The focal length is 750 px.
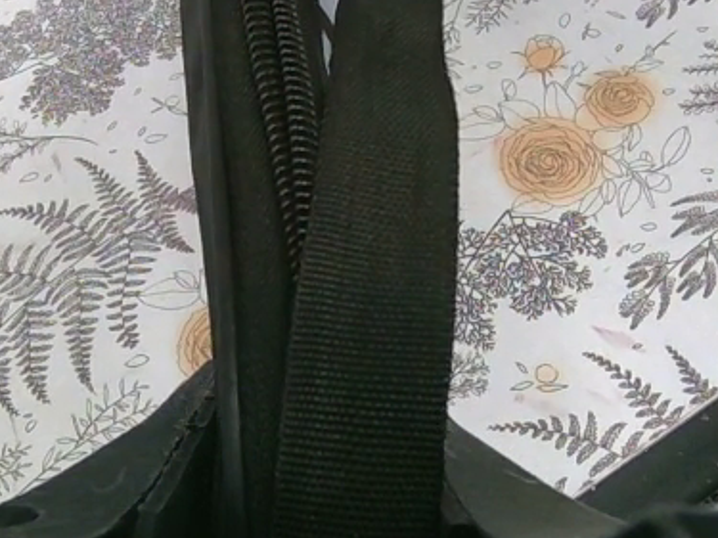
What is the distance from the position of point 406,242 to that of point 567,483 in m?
0.18

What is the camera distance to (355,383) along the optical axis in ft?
0.29

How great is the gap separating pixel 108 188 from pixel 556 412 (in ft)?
0.67

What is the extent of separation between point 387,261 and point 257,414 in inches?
1.00

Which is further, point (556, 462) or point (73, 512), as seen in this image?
point (556, 462)

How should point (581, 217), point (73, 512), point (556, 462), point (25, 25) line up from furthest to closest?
1. point (25, 25)
2. point (581, 217)
3. point (556, 462)
4. point (73, 512)

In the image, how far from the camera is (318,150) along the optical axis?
10.0 cm

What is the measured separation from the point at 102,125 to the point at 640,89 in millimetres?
234

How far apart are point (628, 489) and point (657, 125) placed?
147 millimetres

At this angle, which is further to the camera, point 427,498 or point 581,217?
point 581,217

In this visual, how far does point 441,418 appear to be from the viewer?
0.09 meters

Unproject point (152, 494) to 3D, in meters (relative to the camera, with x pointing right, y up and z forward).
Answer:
(-0.023, -0.025, 0.082)

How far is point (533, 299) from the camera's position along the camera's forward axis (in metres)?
0.28

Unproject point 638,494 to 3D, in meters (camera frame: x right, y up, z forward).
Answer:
(0.090, -0.073, 0.244)

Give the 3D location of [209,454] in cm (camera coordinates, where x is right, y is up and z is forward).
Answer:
(-2.2, -2.8, 10.9)

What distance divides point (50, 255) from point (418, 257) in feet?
0.83

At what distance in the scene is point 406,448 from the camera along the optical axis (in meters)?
0.09

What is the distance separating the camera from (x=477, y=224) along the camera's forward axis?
11.57 inches

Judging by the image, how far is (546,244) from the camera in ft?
0.94

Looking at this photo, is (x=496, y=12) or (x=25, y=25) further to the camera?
(x=25, y=25)

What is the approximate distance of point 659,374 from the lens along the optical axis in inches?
10.26

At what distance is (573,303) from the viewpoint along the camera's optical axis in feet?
0.90

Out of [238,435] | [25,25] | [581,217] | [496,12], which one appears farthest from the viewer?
[25,25]
